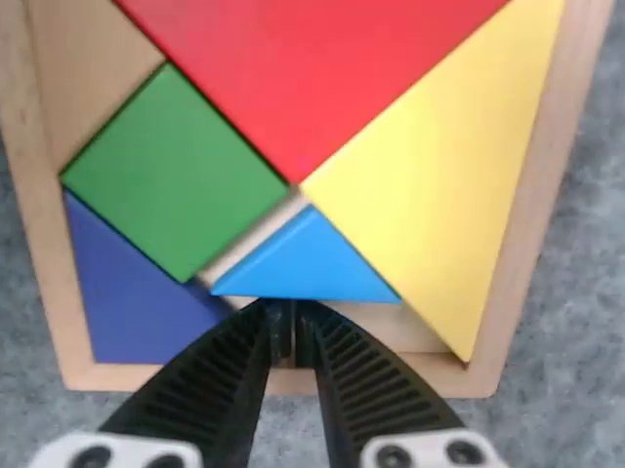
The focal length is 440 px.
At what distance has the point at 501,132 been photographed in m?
0.097

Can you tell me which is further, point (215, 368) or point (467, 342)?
point (467, 342)

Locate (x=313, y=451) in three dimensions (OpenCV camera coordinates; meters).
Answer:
(-0.003, 0.071, 0.143)

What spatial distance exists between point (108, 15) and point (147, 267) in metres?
0.055

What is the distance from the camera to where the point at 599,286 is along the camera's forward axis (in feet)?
0.399

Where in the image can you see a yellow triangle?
[439,195]

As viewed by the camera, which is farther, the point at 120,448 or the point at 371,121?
the point at 371,121

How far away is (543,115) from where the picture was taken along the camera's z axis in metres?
0.096

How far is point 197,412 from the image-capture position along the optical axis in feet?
0.277

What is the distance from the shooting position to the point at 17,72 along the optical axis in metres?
0.090

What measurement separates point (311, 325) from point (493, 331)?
0.049 m

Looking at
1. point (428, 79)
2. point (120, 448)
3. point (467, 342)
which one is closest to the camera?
point (120, 448)

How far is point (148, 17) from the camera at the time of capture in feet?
0.283

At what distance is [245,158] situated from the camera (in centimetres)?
9.8

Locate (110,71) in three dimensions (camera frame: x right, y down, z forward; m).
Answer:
(-0.044, -0.034, 0.092)

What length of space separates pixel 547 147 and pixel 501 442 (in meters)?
0.098

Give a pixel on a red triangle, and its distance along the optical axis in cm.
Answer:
[312, 68], 9.1 cm

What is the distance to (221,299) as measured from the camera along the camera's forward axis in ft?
0.390

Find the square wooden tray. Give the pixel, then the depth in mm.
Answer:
[542, 245], 116 mm

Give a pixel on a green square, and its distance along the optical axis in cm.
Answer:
(177, 171), 9.9 cm

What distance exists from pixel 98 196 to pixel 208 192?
0.025 metres

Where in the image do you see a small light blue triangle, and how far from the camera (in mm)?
(304, 264), 109 mm
